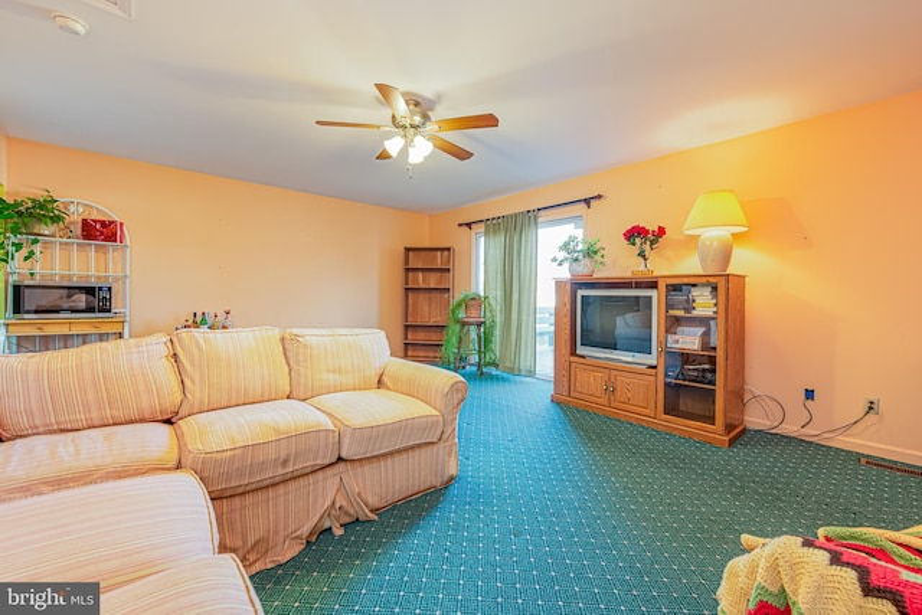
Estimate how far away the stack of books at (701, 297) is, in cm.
289.1
